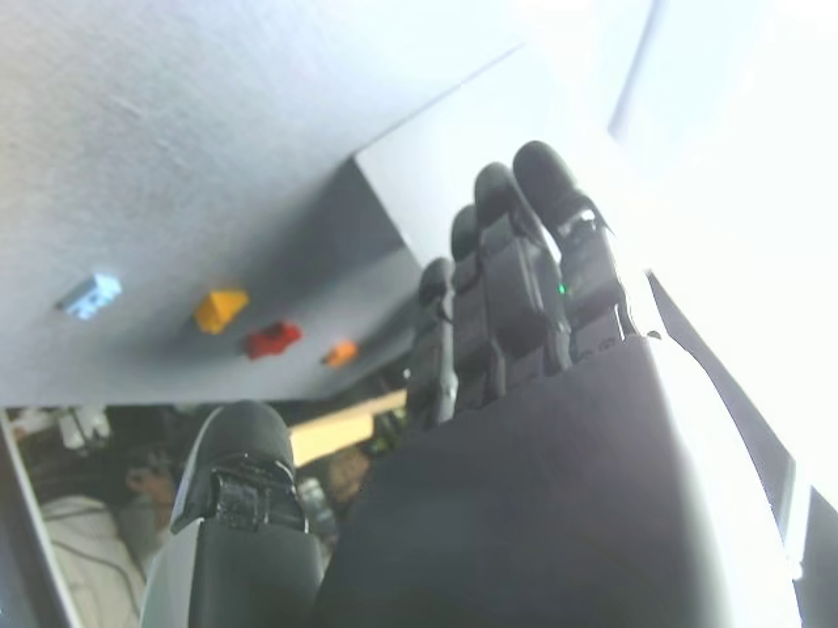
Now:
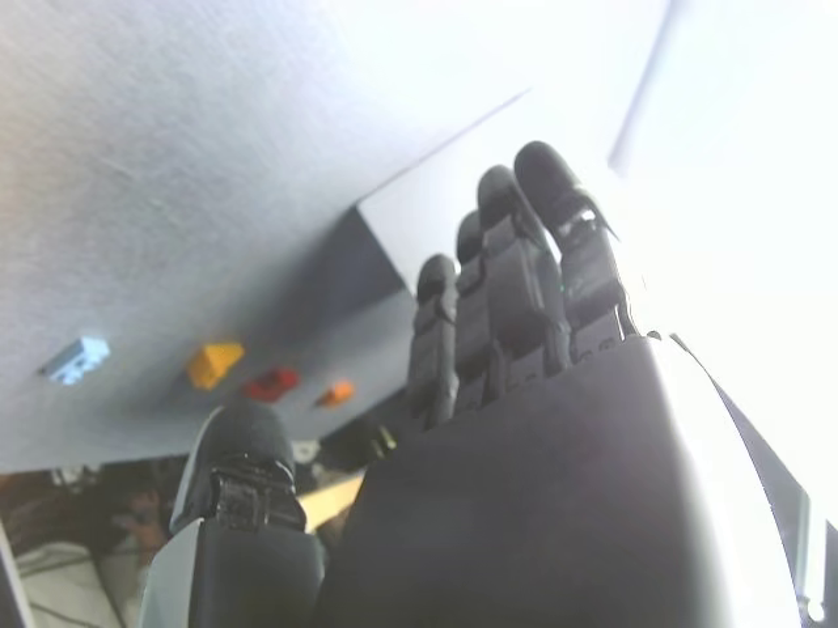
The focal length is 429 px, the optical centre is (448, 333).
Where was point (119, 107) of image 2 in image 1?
[127, 47]
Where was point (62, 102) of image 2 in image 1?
[74, 40]
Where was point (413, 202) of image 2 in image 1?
[407, 153]
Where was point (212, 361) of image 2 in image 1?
[218, 308]
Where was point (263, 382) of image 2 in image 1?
[268, 333]
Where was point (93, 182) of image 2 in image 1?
[104, 119]
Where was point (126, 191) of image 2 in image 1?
[134, 130]
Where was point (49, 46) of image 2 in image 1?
out of view
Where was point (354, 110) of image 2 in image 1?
[349, 58]
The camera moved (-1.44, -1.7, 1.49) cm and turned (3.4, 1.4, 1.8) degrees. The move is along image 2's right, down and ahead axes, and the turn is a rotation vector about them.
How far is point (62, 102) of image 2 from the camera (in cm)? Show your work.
In image 1: (74, 40)
Lens distortion: too large to triangulate
Depth by eye ≈ 14.4 cm
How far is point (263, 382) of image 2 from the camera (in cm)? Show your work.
In image 1: (268, 333)
Lens distortion: small
Corrected for the turn = (268, 333) rotated by (-3.4, -1.4, -1.8) degrees = (256, 365)
Disparity in y = 365 - 382 = -17 px
Pixels from centre = 365 - 333 = 32 px
Depth = (focal length × move down - pixels from centre × move ahead) / disparity = (429 × (-1.7) - 32 × 1.49) / (-17) = (-729.3 - 47.68) / (-17) = -776.98 / (-17) = 45.7 cm
